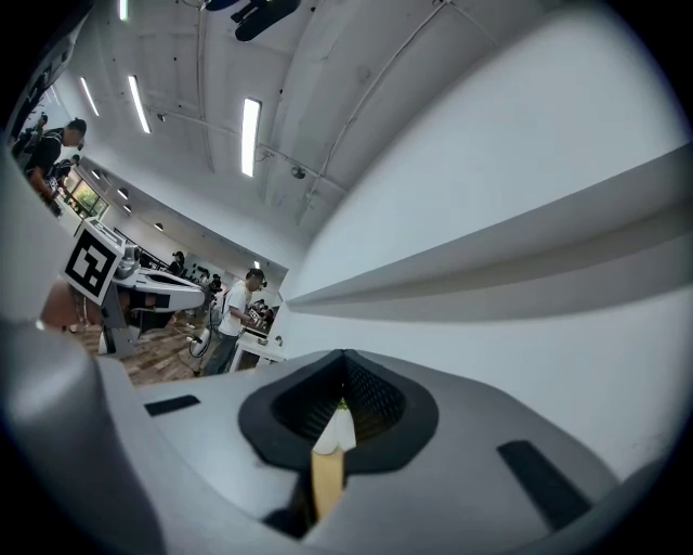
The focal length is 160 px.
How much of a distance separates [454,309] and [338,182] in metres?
2.27

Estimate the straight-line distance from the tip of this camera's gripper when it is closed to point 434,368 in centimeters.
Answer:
44.7

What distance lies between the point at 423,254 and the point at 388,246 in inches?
7.30

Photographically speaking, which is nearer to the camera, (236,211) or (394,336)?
(394,336)

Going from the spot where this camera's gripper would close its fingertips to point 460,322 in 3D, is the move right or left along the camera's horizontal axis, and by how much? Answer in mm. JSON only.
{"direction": "right", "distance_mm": 328}

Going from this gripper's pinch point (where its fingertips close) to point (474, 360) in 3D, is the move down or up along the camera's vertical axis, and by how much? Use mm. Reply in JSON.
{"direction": "down", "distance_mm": 165}

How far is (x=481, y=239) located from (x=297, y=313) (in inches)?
91.74

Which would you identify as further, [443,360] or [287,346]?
[287,346]

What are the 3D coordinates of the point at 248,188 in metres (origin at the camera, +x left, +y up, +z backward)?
(2.201, 1.891, -3.104)

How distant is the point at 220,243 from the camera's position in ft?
15.15

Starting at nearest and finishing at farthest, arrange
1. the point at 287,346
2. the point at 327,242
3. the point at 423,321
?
the point at 423,321, the point at 327,242, the point at 287,346

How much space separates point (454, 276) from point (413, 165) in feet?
2.07

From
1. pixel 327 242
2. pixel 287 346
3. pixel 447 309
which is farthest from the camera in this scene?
pixel 287 346

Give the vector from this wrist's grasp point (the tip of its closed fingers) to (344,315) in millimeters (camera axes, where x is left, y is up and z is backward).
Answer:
(4, -225, -907)

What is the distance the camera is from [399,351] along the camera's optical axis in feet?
1.76

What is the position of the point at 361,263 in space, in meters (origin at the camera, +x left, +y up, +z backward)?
(-0.067, 0.038, -0.746)

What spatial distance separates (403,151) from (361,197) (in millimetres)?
525

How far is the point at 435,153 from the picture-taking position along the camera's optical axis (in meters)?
0.58

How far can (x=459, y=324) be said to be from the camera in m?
0.39

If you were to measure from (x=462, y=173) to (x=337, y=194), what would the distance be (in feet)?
7.33

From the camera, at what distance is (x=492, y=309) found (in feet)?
1.08

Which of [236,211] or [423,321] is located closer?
[423,321]

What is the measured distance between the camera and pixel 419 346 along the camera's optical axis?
47.6 centimetres

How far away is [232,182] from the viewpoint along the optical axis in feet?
9.79

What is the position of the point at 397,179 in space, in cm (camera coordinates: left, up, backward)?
(-29.1, 52.5, -82.8)

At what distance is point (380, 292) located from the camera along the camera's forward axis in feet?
2.60

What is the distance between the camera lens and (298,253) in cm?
340.7
